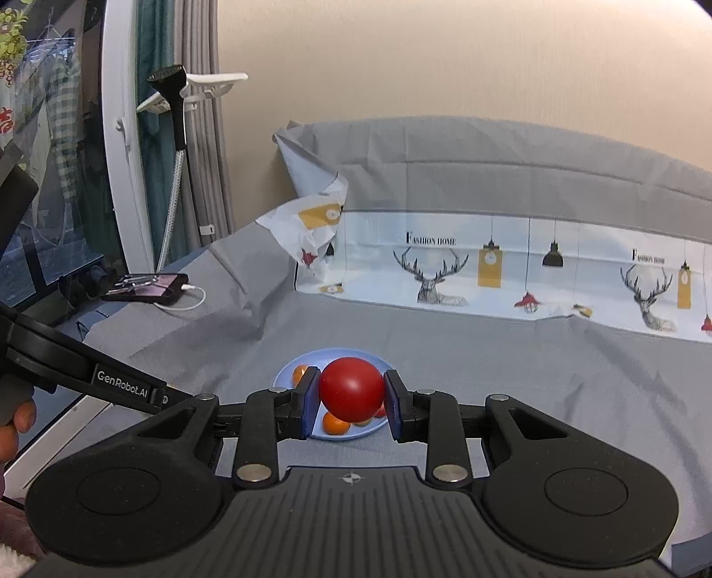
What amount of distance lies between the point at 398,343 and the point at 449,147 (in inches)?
19.52

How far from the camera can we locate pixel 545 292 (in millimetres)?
723

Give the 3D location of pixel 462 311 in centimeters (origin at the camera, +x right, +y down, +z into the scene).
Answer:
(24.1, 2.9, 71.3)

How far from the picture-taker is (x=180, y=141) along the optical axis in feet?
2.557

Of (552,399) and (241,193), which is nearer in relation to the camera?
(552,399)

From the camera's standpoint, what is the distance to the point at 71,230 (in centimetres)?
165.0

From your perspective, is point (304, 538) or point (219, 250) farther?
point (219, 250)

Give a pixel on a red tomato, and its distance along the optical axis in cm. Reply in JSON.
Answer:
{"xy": [352, 390], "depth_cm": 12.4}

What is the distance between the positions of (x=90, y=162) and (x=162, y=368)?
183.8 centimetres

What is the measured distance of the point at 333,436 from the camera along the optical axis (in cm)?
41.0

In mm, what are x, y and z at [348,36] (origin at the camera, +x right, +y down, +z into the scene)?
(-15, -807, 791)

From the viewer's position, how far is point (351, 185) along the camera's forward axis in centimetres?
82.9

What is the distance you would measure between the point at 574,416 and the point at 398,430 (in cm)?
47.2

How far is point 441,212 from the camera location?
78.5cm

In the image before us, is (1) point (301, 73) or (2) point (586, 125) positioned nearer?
(2) point (586, 125)

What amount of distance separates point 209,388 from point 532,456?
20.02 inches

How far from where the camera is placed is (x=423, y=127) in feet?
2.455

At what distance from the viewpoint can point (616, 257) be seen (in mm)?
639
